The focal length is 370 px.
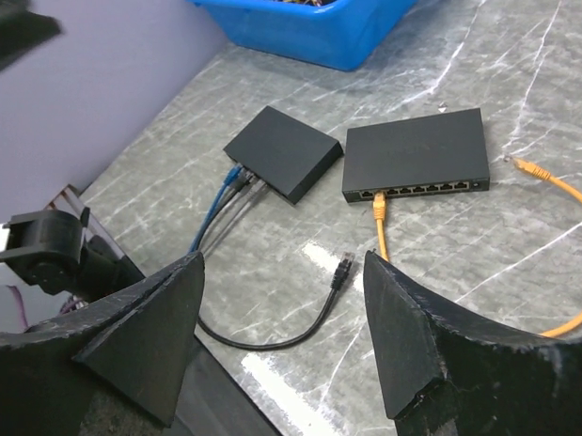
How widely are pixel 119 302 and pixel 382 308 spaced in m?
0.07

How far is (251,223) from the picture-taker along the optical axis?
19.69 inches

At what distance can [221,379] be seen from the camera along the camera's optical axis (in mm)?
403

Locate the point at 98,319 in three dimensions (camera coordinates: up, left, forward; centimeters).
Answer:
(-2.2, 4.2, 8.0)

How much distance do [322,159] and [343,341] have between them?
0.23m

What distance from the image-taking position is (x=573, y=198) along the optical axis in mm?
356

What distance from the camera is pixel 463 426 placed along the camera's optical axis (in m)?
0.07

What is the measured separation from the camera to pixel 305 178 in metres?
0.47

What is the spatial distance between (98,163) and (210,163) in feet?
1.00

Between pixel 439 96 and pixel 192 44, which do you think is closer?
pixel 439 96

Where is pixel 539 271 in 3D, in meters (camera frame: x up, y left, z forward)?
(-0.049, -0.230, 0.337)

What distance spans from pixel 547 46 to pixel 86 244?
2.353 ft

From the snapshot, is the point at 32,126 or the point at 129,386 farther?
the point at 32,126

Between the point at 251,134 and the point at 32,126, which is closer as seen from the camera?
the point at 251,134

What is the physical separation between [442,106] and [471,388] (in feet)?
1.57

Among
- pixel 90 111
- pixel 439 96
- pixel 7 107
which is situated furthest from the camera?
pixel 90 111

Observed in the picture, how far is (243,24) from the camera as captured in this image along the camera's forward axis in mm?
648

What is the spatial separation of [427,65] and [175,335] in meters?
0.53

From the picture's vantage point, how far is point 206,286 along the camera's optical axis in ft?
1.57

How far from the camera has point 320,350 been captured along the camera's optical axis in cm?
37.9

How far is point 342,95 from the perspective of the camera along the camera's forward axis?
1.827 feet

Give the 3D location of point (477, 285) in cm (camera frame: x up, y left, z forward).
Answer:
(-6.5, -17.9, 35.1)

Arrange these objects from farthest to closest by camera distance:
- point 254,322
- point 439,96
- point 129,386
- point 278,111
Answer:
1. point 278,111
2. point 439,96
3. point 254,322
4. point 129,386
